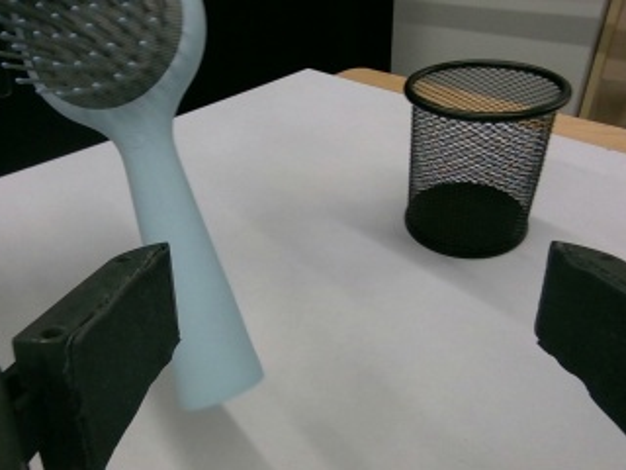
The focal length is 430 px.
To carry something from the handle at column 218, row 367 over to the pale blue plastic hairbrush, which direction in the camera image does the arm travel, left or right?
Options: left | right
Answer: left
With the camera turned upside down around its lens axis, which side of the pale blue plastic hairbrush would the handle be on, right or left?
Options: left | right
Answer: left
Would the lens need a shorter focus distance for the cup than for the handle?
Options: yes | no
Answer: no
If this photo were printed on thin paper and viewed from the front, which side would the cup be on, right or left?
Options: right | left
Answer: right
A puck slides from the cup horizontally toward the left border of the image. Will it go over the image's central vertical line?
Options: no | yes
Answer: yes
